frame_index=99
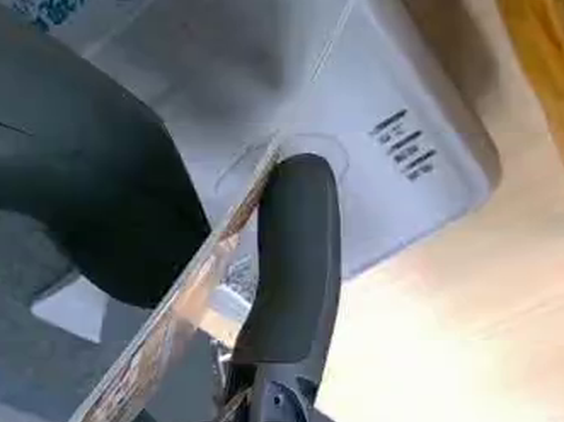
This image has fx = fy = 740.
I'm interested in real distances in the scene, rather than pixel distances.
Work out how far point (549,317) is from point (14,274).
approx. 121.3 cm
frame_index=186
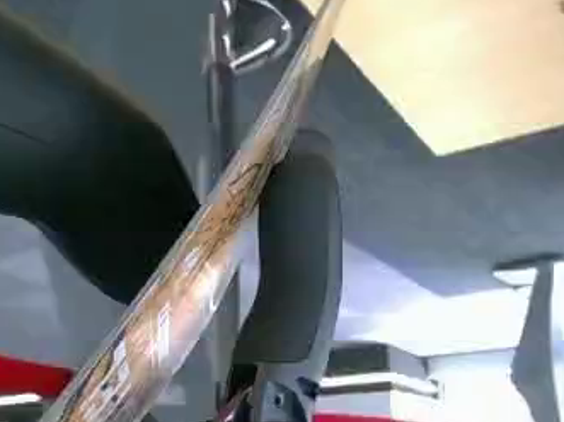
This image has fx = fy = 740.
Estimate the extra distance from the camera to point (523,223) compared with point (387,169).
approx. 58.5 cm
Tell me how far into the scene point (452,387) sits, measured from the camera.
approx. 576.0 cm
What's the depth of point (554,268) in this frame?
approx. 354.1 cm
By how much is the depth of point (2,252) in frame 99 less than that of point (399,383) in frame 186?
418.8 cm
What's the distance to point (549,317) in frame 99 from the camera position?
approx. 30.6 cm
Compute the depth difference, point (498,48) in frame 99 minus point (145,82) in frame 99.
approx. 4.0 cm
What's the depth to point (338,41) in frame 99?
approx. 15.0 cm
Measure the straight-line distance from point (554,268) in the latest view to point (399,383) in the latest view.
approx. 223.4 cm
